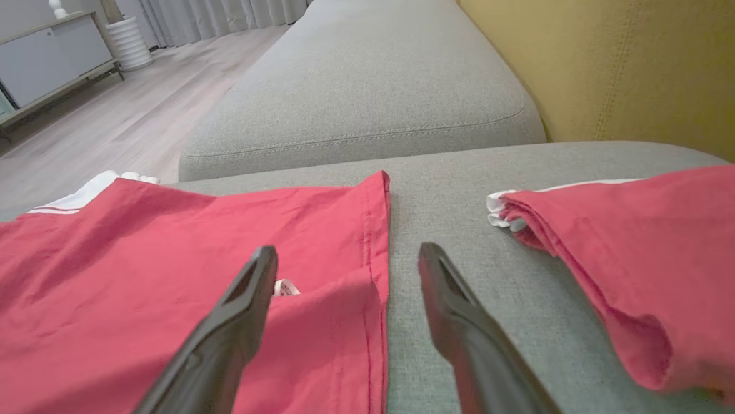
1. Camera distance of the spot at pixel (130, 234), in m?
0.26 m, roughly.
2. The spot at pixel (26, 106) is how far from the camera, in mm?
Its depth is about 1840 mm.
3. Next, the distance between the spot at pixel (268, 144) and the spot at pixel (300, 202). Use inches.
Close to 10 in.
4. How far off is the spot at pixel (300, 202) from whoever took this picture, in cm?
Depth: 28 cm.
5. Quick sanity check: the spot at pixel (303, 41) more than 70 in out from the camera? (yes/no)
No
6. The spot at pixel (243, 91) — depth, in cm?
It's roughly 62 cm from the lens.
